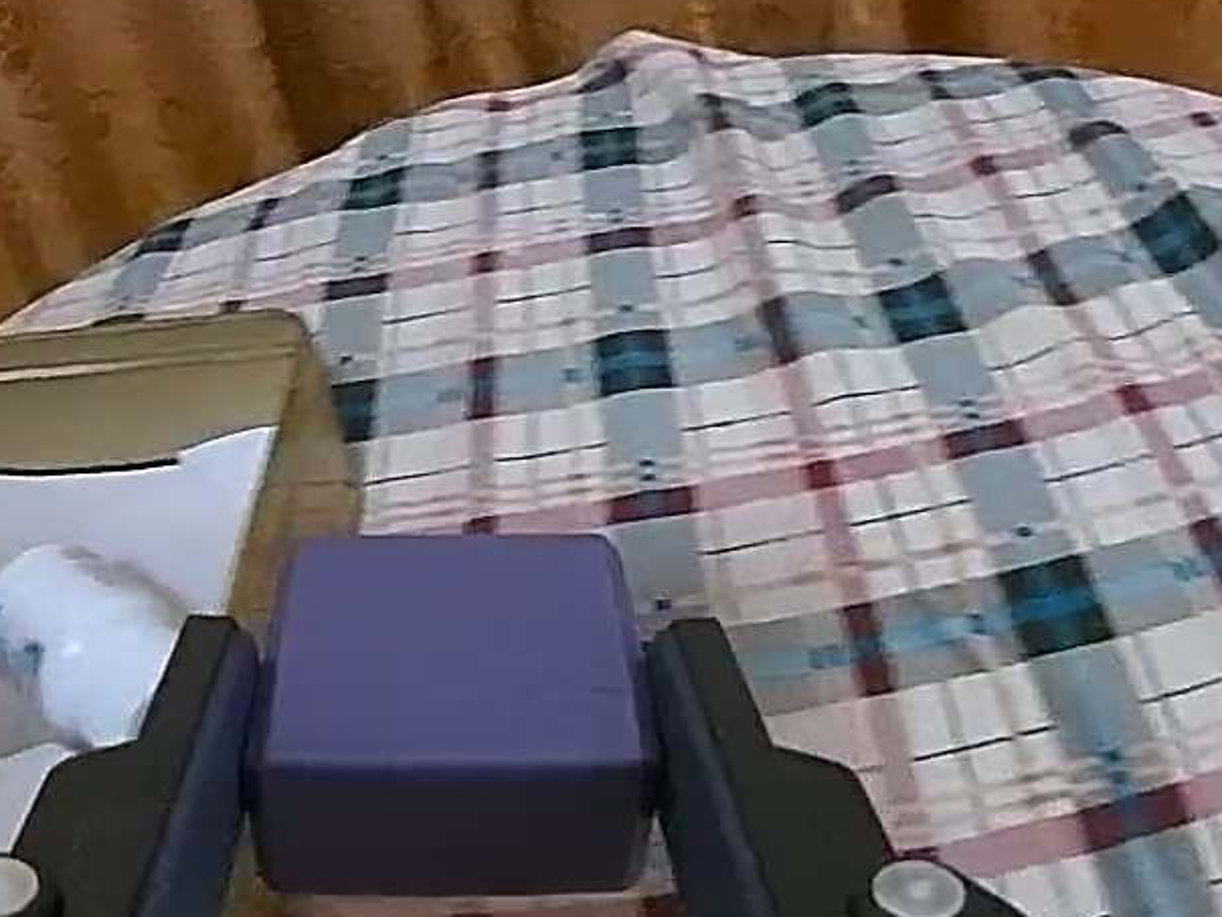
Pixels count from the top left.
Operator: I need the purple block located at x=456, y=685 at the cardboard box located at x=108, y=401. Do I move it left or right in the picture?
Options: right | left
Robot: left
Operator: Tell me: is the purple block located at x=456, y=685 closer to or farther from the camera than the cardboard box located at x=108, y=401?
Options: closer | farther
Robot: closer
Operator: The purple block located at x=456, y=685 remains still. In the picture, must the cardboard box located at x=108, y=401 travel down or up to get to it?
Options: up | down
Robot: down
Operator: Robot gripper fingers open to 6.7 cm: is the purple block located at x=456, y=685 too wide to fit between them?
Options: No | Yes
Robot: No
